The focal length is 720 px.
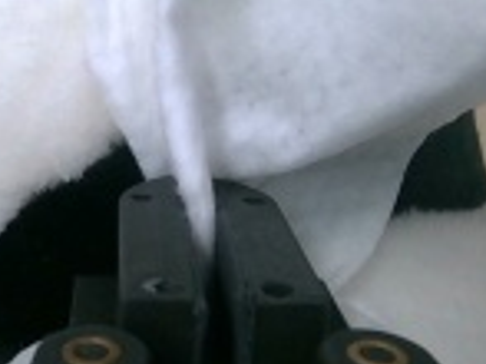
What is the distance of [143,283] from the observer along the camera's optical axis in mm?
78

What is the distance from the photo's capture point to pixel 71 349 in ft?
0.225

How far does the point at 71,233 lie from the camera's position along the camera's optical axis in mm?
134

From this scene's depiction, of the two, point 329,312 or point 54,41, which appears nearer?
point 329,312

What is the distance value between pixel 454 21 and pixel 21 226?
0.084 metres

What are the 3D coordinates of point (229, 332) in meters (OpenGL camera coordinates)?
(-0.002, -0.017, -0.083)

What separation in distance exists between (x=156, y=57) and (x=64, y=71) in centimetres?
2.0

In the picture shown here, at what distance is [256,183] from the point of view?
13.1 centimetres

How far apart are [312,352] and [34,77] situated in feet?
0.241

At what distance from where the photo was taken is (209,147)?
0.121 metres

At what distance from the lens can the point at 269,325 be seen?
0.247 ft

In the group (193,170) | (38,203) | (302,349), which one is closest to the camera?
(302,349)

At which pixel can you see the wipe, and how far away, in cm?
(312, 18), 11.7 cm

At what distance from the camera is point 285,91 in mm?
119

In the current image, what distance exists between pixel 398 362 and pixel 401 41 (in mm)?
59

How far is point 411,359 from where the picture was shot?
0.235 feet

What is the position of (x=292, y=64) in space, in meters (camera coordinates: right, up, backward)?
(0.007, 0.019, -0.118)

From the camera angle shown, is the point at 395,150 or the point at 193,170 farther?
the point at 395,150
